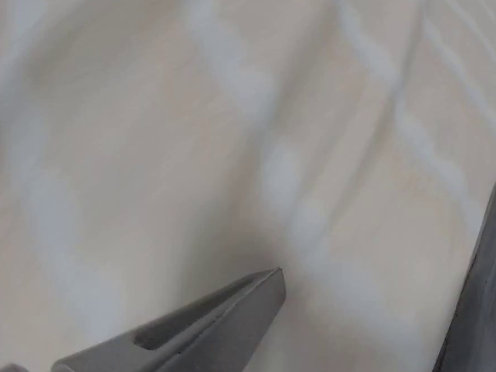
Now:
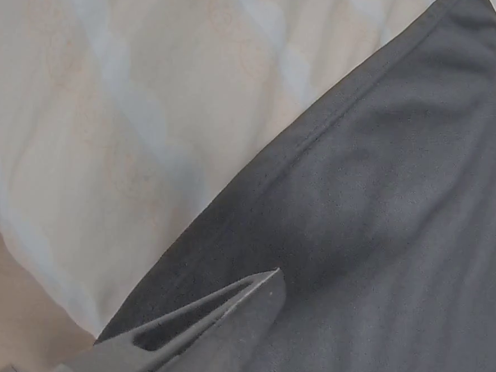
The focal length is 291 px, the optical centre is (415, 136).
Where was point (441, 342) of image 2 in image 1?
out of view
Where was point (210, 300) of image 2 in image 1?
on the gripper
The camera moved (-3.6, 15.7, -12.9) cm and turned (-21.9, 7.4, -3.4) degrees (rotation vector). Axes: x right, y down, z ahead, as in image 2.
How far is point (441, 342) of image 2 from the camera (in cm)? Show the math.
Same point in image 1: out of view, so can't triangulate
Estimated depth ~ 20.2 cm
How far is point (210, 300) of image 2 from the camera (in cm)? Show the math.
Same point in image 1: it moves with the camera, so can't triangulate
Estimated depth ~ 6.4 cm
